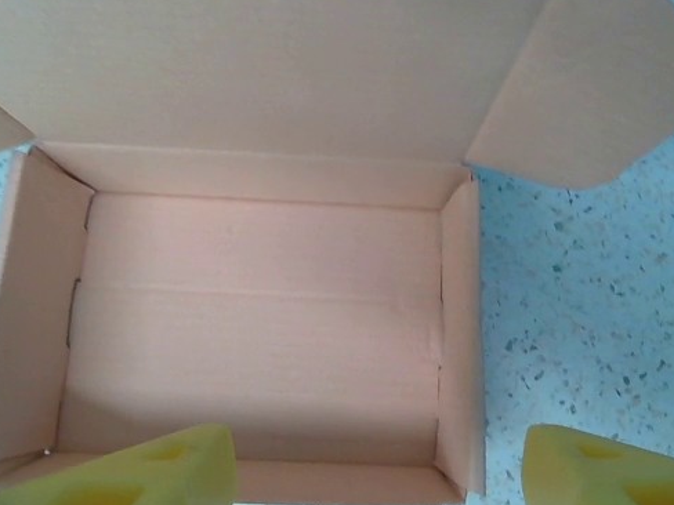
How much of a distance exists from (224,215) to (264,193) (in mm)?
19

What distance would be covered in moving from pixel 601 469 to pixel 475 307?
0.102 m

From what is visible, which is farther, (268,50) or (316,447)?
(316,447)

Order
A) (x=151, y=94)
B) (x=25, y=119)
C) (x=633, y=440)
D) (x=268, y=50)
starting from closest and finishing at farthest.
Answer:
(x=268, y=50), (x=151, y=94), (x=25, y=119), (x=633, y=440)

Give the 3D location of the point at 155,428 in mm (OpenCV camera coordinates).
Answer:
(-67, 66, 205)

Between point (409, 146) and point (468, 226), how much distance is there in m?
0.035

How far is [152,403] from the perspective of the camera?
0.207m

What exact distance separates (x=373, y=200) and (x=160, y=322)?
94 mm

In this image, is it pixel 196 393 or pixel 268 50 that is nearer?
pixel 268 50

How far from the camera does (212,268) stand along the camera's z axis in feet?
0.704

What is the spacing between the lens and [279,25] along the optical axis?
10.9 cm

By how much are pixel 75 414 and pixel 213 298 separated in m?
0.065

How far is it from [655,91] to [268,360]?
0.510 ft

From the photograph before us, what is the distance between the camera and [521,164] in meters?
0.157

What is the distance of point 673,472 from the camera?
0.226 ft

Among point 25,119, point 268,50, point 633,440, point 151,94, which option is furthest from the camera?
point 633,440

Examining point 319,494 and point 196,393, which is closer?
point 319,494

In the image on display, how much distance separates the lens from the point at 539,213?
0.216 m

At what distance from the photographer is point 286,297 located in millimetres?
212

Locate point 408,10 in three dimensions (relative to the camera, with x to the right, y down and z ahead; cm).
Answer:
(1.3, -4.6, 10.1)

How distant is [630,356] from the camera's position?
206mm

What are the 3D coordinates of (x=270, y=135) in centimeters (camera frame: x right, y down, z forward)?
(-2.0, -3.4, 16.1)

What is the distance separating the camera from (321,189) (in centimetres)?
20.3
